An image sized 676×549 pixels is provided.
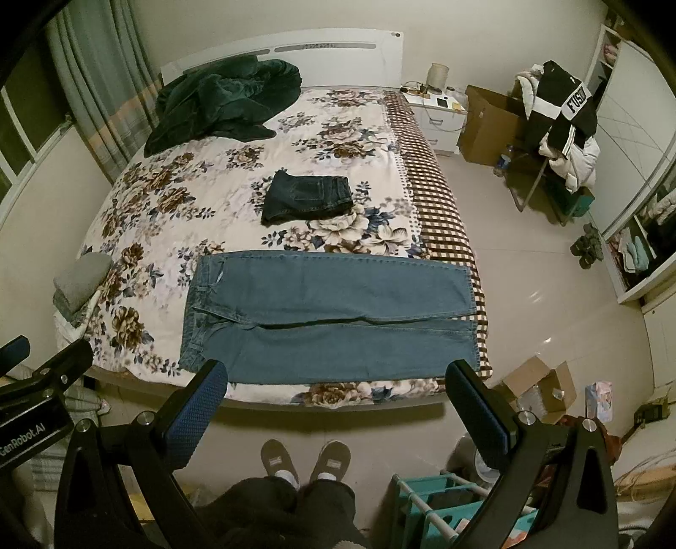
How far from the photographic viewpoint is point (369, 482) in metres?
0.848

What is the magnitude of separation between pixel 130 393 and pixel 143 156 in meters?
1.344

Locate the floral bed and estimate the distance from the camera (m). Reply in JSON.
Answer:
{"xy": [178, 203], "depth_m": 0.873}

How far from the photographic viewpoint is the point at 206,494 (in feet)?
2.484

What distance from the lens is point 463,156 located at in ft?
5.661

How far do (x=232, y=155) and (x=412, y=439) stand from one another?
1.471 meters

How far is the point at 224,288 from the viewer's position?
713mm

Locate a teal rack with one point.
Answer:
(439, 507)

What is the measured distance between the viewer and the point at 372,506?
0.795 metres

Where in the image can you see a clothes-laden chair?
[557, 127]

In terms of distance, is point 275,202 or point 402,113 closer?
point 275,202

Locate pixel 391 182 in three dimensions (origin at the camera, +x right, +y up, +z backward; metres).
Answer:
(0.205, 0.388, -0.881)

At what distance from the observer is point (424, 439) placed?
92.5cm

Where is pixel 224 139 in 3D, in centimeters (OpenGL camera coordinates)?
(-56.4, 75.6, -107.2)

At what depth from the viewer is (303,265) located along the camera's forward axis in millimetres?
732

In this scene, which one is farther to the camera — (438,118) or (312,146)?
(438,118)

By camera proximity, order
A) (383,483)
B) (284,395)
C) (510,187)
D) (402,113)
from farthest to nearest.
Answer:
(510,187) > (402,113) > (383,483) > (284,395)

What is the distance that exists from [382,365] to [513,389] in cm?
73.3

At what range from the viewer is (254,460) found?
890 millimetres

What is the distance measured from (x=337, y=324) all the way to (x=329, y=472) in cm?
63.5
